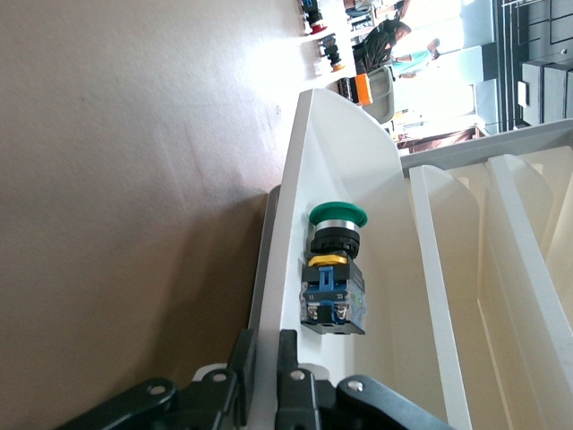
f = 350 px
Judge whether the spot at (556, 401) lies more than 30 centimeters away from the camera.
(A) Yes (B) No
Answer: (B) No
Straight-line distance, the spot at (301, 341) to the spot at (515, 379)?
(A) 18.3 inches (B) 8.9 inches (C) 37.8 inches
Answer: (B) 8.9 inches
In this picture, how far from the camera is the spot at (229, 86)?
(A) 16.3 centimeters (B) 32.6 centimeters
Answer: (B) 32.6 centimeters
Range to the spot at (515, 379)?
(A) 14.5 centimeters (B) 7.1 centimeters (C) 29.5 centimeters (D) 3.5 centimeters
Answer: (C) 29.5 centimeters
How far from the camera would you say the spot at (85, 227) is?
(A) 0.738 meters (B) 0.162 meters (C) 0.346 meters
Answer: (B) 0.162 meters
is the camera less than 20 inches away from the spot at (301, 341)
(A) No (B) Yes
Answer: (B) Yes
